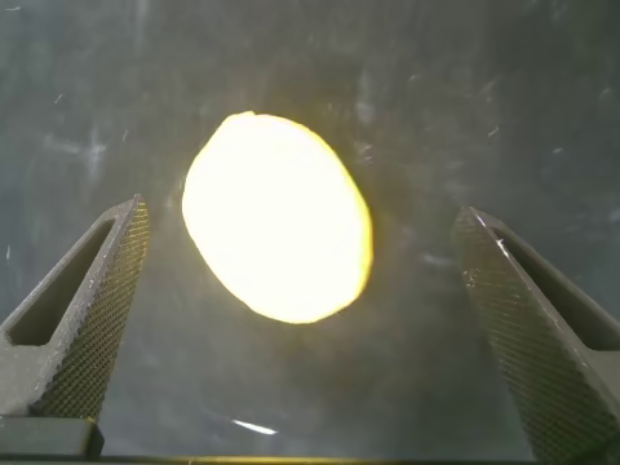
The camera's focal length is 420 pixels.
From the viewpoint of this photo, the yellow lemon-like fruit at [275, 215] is 0.14 metres away.
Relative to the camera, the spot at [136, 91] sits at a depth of 0.17 metres.
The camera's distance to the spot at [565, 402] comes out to 0.08 metres.
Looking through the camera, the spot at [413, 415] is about 0.22 metres away.
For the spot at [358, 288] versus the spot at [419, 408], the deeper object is the spot at [419, 408].
